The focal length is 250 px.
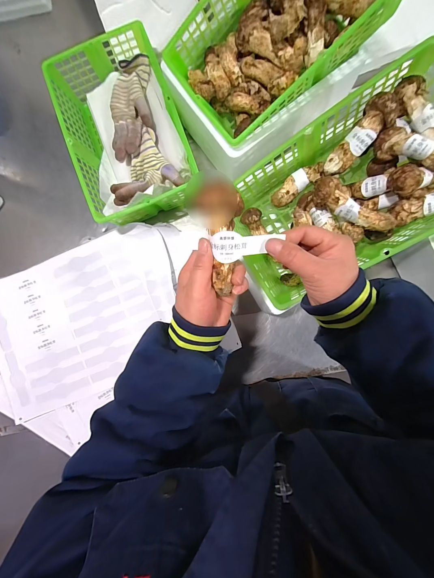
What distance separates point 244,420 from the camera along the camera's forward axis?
0.378 meters

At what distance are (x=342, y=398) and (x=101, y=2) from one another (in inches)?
36.53

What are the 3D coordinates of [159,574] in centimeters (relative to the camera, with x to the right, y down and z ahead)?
(-3.2, 15.9, 13.8)

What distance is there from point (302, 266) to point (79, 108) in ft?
2.090

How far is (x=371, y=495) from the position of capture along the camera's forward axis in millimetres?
161

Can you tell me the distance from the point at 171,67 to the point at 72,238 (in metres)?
0.420

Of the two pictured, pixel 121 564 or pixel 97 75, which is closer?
pixel 121 564

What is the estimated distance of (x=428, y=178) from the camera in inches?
13.69

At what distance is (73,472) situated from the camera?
0.875 ft

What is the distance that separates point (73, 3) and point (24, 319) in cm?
81.2

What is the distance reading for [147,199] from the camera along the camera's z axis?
0.458m

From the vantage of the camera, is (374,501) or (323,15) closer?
(374,501)

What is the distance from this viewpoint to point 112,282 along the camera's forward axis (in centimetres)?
55.6

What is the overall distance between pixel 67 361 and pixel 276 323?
47.6 centimetres

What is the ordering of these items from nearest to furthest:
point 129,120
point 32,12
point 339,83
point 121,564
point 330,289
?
point 121,564, point 330,289, point 339,83, point 129,120, point 32,12

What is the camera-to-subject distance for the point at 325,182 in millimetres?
362

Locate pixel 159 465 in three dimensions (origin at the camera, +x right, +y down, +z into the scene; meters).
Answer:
(-0.063, 0.191, 0.268)

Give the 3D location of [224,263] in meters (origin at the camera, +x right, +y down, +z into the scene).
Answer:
(0.008, -0.027, 0.261)

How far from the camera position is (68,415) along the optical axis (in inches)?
21.97

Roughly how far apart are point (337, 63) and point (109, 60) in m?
0.449

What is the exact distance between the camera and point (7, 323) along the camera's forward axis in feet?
1.866

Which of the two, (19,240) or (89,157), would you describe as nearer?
(89,157)

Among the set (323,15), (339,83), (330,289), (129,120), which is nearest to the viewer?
(330,289)
